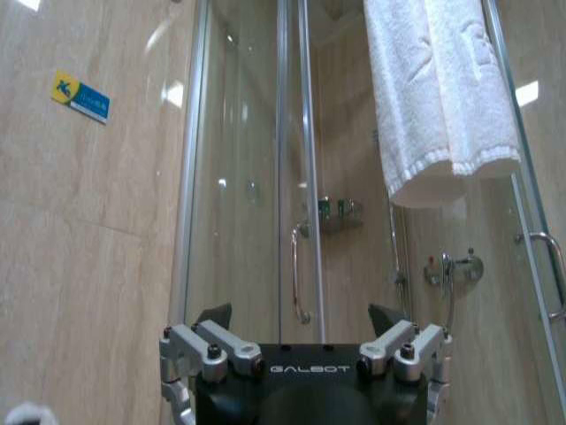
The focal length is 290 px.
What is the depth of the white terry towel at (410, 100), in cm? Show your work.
True size ≈ 11.2 cm
Edges: (376, 108), (440, 94)
Apparent size = √((440 - 376)² + (108 - 94)²) = 66 px
Depth = focal length · true size / apparent size = 290 · 11.2 / 66 = 49.2 cm
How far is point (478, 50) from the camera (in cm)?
50.7
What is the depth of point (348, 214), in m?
1.409
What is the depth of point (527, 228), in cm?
68.3
